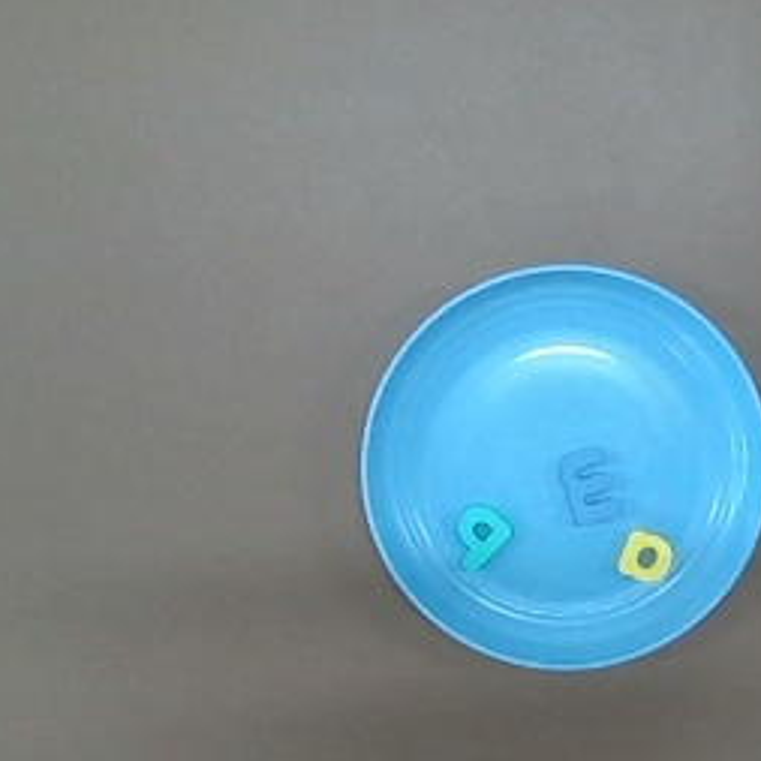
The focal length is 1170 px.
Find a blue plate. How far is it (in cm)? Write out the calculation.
Pixel: (563, 446)
Endpoints: (565, 266), (565, 669)
Size in pixels = 669 − 266 = 403 px
Actual size ≈ 19.5 cm
Distance from the camera = focal length × actual size / size in pixels = 1170 × 19.5 / 403 = 56.6 cm
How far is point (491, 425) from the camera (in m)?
0.575
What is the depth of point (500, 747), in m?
0.605
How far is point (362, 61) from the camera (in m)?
0.554
